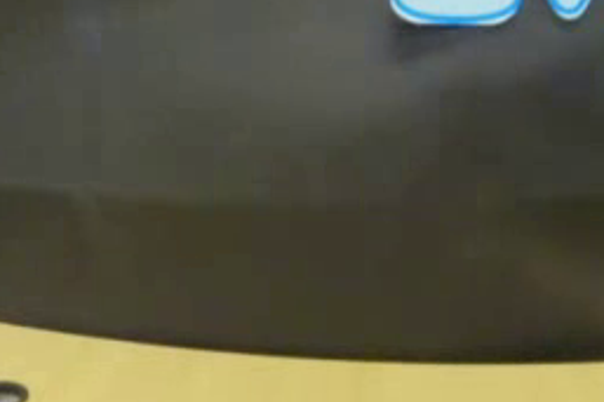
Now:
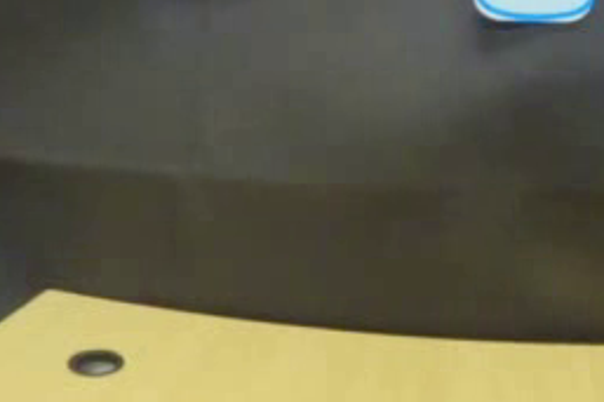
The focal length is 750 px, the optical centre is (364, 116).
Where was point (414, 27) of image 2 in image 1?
[327, 30]
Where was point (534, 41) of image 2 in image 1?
[455, 45]
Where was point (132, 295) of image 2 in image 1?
[37, 321]
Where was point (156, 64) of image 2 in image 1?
[51, 74]
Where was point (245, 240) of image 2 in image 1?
[151, 262]
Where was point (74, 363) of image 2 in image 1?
out of view
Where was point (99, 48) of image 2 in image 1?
out of view
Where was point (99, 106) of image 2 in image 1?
out of view
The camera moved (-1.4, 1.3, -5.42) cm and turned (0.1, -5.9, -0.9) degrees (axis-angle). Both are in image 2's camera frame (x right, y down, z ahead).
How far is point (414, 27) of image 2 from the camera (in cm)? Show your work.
Same point in image 1: (327, 30)
Lens distortion: too large to triangulate
Estimated depth ≈ 75.4 cm
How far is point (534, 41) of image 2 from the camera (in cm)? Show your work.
Same point in image 1: (455, 45)
Lens distortion: too large to triangulate
Estimated depth ≈ 73.8 cm
